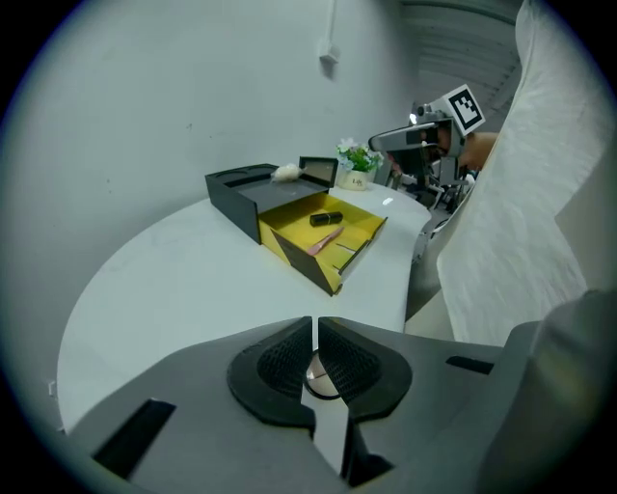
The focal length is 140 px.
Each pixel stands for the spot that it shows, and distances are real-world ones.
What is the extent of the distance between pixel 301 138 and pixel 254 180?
15.07 inches

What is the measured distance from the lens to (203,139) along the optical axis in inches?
11.76

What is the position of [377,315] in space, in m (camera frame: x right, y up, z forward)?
(0.085, -0.091, 0.171)

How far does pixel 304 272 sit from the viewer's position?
20.5cm

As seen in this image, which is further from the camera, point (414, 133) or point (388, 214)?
point (388, 214)

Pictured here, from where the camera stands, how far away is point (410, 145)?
0.548 feet

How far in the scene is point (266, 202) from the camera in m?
0.250

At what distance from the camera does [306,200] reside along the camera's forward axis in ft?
1.279

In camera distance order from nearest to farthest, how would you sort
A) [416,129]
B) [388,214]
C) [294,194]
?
[416,129] → [294,194] → [388,214]

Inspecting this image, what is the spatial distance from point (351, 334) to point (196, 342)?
16.7cm

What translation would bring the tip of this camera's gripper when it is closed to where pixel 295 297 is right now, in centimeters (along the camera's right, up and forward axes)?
(-2.9, -1.3, 7.3)

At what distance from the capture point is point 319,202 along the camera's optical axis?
0.366m

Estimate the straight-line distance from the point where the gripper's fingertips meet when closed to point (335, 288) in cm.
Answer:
6.9

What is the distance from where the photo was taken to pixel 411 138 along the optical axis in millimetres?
161

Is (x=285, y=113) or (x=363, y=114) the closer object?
(x=285, y=113)

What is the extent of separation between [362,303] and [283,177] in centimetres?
31.1

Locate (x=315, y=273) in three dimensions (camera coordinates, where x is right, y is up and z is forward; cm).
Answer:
(0.5, -3.5, 18.7)

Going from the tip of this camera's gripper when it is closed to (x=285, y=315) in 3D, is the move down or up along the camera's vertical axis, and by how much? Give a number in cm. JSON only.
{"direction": "down", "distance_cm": 2.9}

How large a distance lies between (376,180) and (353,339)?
5.306ft

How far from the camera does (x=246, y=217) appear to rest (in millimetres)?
239

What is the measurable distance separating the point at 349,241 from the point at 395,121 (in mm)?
1808

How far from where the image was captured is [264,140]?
1.435 ft

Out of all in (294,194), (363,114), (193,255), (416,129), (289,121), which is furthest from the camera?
(363,114)

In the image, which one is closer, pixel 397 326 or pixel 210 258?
pixel 397 326

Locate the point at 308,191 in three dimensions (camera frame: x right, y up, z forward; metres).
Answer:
(-0.007, 0.120, 0.306)

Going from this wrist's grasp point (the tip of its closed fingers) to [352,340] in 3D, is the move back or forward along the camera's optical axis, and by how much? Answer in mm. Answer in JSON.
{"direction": "back", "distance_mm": 39}

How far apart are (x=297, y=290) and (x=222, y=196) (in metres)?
0.257
